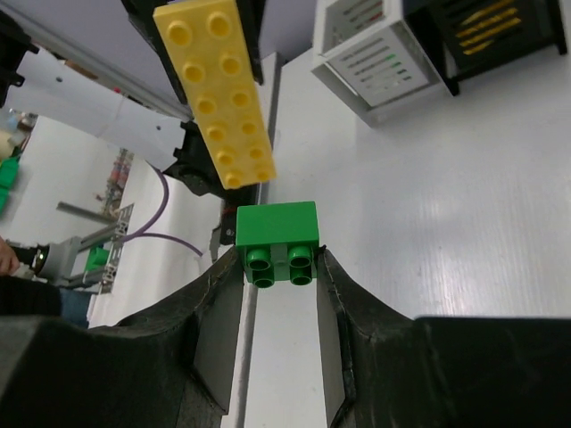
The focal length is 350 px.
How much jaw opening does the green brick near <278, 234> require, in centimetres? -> approx. 3.1 cm
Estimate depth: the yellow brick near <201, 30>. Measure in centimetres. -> approx. 13.4 cm
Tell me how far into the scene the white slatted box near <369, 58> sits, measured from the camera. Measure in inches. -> approx. 14.6 in
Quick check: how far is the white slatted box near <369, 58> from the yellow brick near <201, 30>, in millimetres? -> approx. 281 mm
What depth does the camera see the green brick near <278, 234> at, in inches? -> approx. 5.3 in
